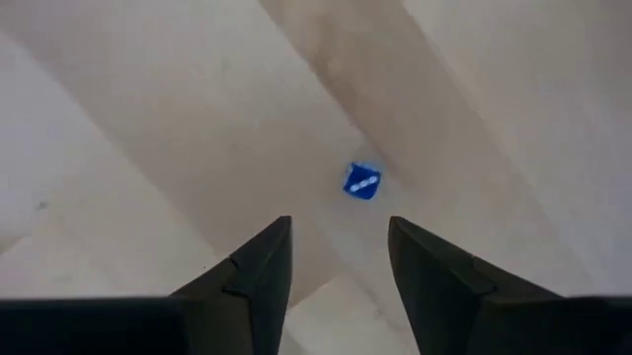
<question>Forward distance along the gripper's axis, fingertips to the tiny blue die?
[a] 0.020 meters
[b] 0.090 meters
[c] 0.009 meters
[d] 0.042 meters</question>
<answer>d</answer>
<question>Lateral offset direction of the tiny blue die relative to the TCP: left or right?
[a] right
[b] left</question>
<answer>a</answer>
